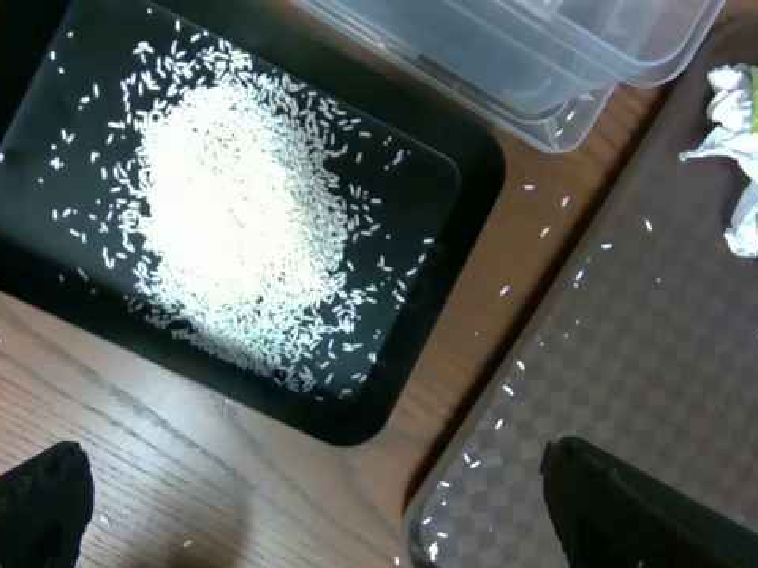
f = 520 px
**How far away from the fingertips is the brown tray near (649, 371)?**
My estimate: 31.1 centimeters.

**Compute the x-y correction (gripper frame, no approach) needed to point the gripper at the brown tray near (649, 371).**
Shift 21.2 centimeters to the right and 11.7 centimeters down.

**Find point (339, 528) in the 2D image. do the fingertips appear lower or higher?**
The fingertips are higher in the 2D image.

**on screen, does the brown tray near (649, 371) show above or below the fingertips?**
In the image, the brown tray near (649, 371) is above the fingertips.

